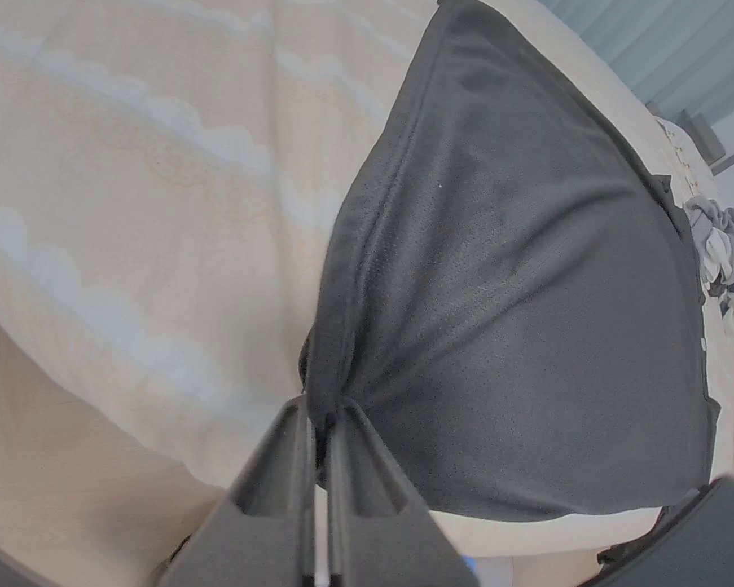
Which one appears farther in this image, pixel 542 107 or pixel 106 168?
pixel 542 107

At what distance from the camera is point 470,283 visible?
0.449 feet

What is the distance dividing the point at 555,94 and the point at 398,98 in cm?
21.7

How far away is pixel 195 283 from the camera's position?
0.083 metres

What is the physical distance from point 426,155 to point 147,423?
16.6cm

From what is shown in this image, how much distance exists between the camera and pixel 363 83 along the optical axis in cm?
13.4

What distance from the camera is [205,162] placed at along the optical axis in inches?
3.51

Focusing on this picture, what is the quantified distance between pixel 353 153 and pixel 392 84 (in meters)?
0.066

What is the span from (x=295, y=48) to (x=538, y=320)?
20.0cm

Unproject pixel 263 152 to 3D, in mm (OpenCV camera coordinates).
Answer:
(-39, -54, 99)

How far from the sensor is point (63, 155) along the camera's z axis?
66mm

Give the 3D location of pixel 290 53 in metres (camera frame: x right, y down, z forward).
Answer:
(-0.036, -0.126, 0.119)

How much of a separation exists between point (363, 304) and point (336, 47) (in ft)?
0.490

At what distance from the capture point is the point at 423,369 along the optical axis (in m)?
0.126

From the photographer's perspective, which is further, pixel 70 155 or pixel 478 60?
pixel 478 60

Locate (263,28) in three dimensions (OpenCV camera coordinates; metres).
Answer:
(-0.052, -0.143, 0.113)

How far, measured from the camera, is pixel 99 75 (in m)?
0.074

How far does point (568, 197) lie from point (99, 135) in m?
0.268

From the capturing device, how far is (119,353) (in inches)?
2.86

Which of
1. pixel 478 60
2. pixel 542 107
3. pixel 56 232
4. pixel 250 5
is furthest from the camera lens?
pixel 542 107

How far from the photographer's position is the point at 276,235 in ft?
0.314

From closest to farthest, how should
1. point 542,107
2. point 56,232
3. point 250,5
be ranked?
point 56,232 → point 250,5 → point 542,107
